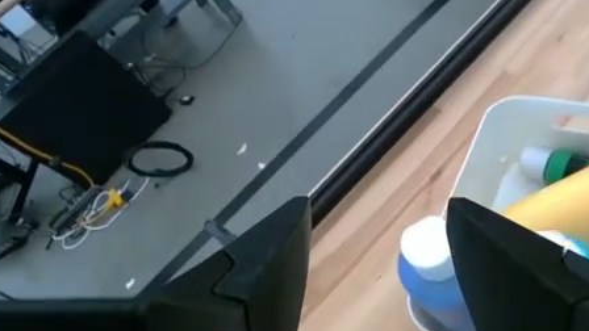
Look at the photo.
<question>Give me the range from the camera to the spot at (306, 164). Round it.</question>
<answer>6 ft</answer>
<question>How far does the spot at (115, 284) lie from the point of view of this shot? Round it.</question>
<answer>6 ft</answer>
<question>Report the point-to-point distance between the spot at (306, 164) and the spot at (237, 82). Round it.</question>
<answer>3 ft</answer>
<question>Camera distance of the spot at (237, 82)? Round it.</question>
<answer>8 ft</answer>
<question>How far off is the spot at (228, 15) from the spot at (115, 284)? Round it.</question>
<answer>5 ft</answer>
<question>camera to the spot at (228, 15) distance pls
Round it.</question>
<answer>9 ft</answer>
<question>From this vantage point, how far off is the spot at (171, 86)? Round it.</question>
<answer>9 ft</answer>
